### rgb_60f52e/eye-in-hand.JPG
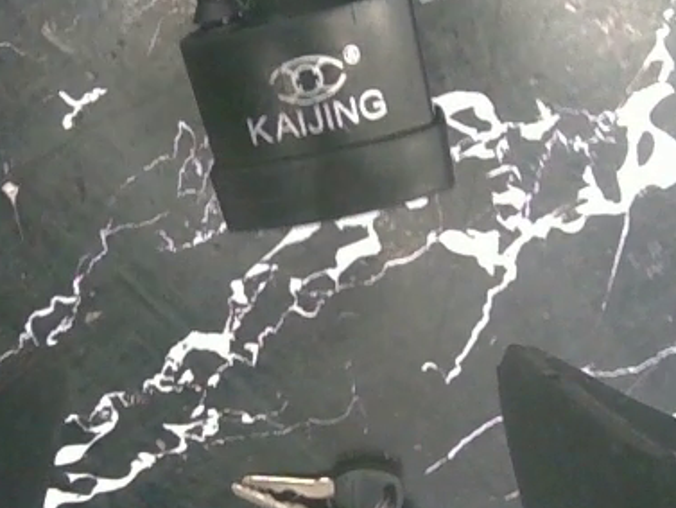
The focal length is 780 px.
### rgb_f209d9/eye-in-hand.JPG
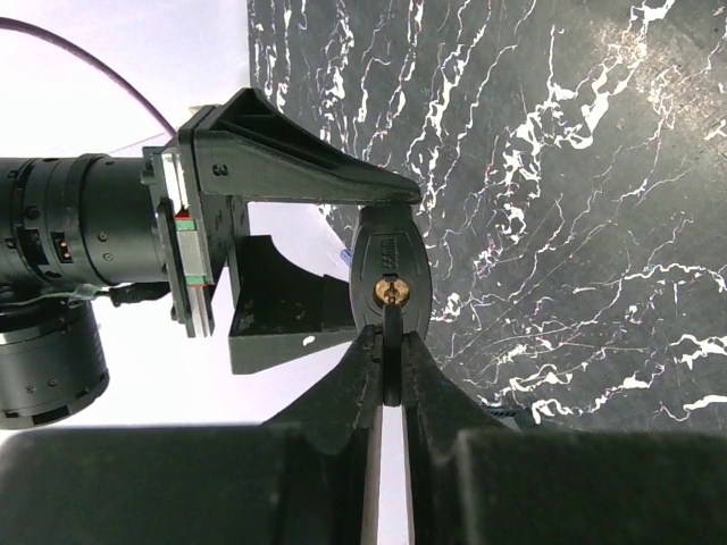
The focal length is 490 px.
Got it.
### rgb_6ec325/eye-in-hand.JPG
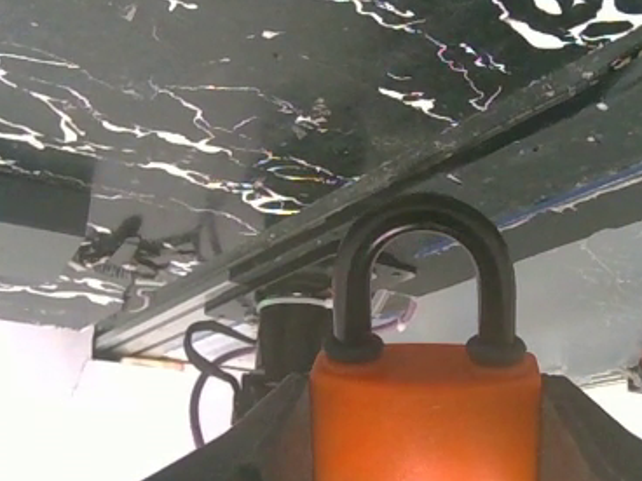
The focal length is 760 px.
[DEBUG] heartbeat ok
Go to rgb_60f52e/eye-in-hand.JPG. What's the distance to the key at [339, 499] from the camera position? I'd say 0.263 meters.
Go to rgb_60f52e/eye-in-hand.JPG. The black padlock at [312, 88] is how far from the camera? About 0.171 meters from the camera.
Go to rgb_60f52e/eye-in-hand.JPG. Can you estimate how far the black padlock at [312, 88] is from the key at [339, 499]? About 0.151 meters, straight-line.
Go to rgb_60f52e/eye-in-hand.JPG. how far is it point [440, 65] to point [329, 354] Just about 0.094 meters.
